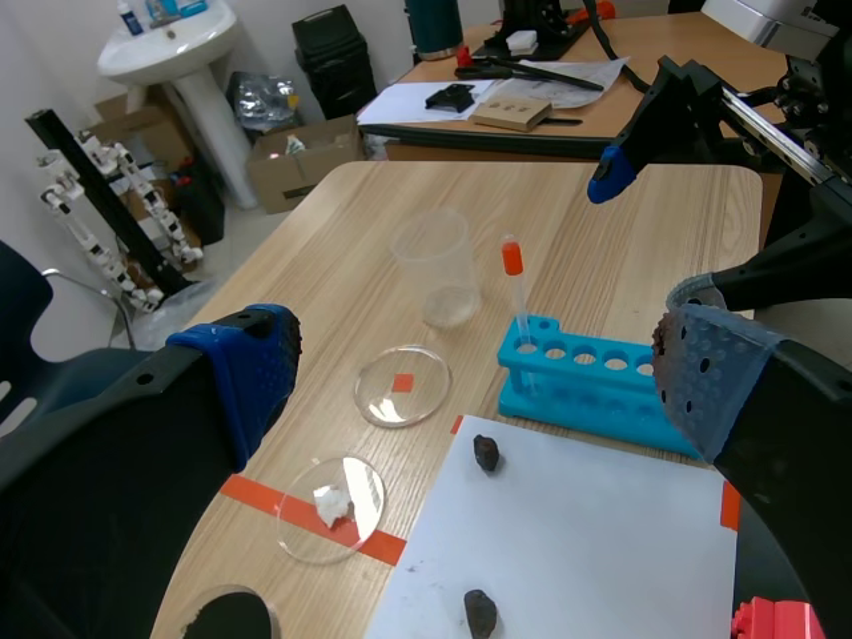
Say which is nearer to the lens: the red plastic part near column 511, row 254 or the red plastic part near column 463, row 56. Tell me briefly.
Closer: the red plastic part near column 511, row 254
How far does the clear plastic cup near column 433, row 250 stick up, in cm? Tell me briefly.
It's 9.4 centimetres tall.
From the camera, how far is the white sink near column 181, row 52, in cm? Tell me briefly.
Estimated at 190.4 centimetres.
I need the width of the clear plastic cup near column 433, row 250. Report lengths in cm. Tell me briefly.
Somewhere near 6.4 centimetres.
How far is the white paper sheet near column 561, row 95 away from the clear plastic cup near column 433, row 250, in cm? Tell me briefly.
Around 45.6 centimetres.
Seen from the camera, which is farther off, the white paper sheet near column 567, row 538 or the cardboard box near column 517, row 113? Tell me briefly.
The cardboard box, I'd say.
